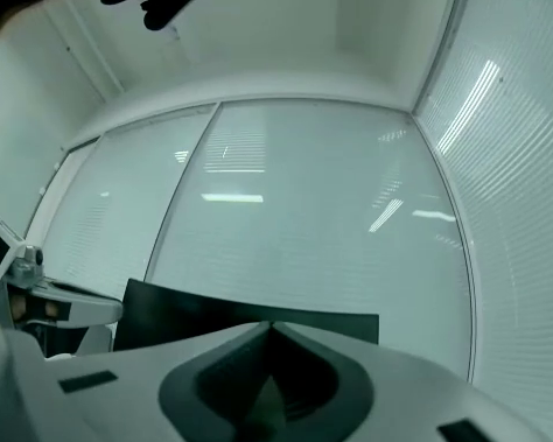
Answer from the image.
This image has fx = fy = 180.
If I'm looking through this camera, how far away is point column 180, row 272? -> Approximately 58.4 centimeters.
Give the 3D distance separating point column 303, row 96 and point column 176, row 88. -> Approximately 129.1 centimeters.
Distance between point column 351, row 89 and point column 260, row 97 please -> Approximately 66.1 centimeters.
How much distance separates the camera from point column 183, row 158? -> Approximately 85.6 centimeters.
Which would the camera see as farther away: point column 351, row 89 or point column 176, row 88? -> Point column 176, row 88.
